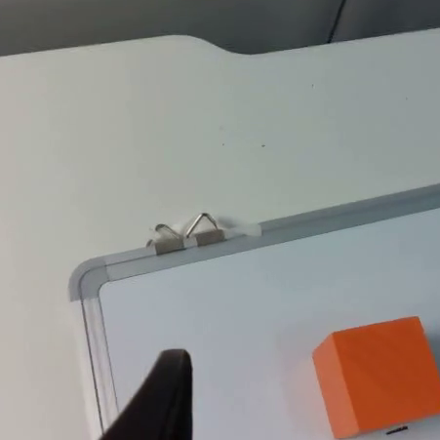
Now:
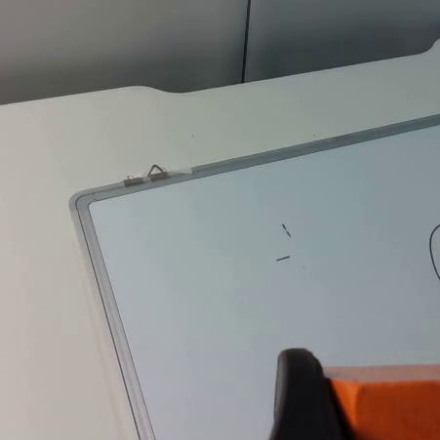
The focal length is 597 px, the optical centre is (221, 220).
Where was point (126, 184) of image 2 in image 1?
[158, 252]
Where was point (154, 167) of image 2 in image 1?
[203, 217]
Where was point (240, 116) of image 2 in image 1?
[337, 115]
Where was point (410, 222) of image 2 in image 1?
out of view
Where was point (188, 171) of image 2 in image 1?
[255, 230]
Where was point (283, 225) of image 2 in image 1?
hidden
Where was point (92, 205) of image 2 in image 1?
[104, 289]
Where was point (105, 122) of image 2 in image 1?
[130, 112]
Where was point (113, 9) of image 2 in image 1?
out of view
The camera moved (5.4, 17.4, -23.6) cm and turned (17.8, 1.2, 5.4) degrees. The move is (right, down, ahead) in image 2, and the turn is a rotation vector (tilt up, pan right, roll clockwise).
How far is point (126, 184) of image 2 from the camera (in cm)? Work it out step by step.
Match in image 1: (158, 252)
Lens distortion: small
Without the rotation = (158, 252) rotated by (-17.8, -1.2, -5.4) degrees = (153, 455)
Parallax in y = 455 - 184 = 271 px
Pixels from centre = 455 - 220 = 235 px
Depth = (focal length * move down - pixels from centre * move ahead) / parallax = (597 * 17.4 - 235 * (-23.6)) / 271 = (10387.8 - (-5546)) / 271 = 15933.8 / 271 = 58.8 cm
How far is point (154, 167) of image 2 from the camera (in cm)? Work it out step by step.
Match in image 1: (203, 217)
Lens distortion: small
Without the rotation = (203, 217) rotated by (-17.8, -1.2, -5.4) degrees = (198, 411)
Parallax in y = 411 - 167 = 244 px
Pixels from centre = 411 - 220 = 191 px
Depth = (focal length * move down - pixels from centre * move ahead) / parallax = (597 * 17.4 - 191 * (-23.6)) / 244 = (10387.8 - (-4507.6)) / 244 = 14895.4 / 244 = 61.0 cm
